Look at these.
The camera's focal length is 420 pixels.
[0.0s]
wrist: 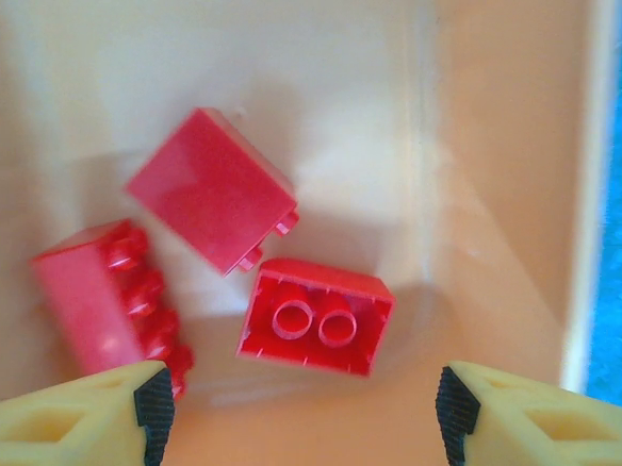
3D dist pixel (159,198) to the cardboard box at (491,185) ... 10 centimetres
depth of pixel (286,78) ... 14 centimetres
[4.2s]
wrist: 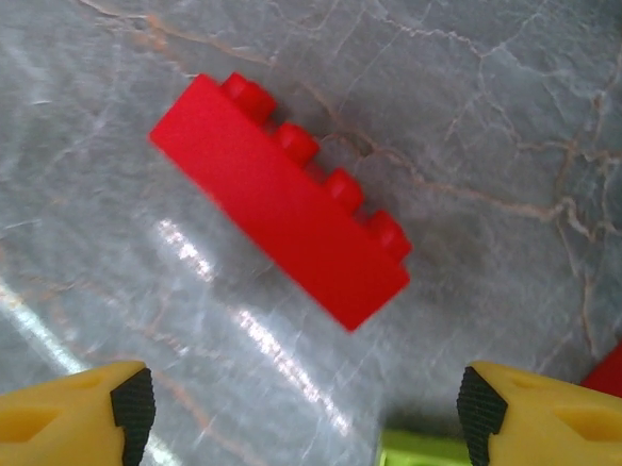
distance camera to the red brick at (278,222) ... 9 centimetres
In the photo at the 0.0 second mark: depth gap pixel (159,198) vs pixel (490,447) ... 5 centimetres
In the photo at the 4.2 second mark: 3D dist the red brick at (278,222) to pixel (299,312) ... 5 centimetres
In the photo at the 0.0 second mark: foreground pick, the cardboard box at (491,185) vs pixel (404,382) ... The cardboard box at (491,185)
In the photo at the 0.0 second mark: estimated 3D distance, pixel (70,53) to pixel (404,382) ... 16 centimetres
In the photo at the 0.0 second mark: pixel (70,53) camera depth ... 13 centimetres
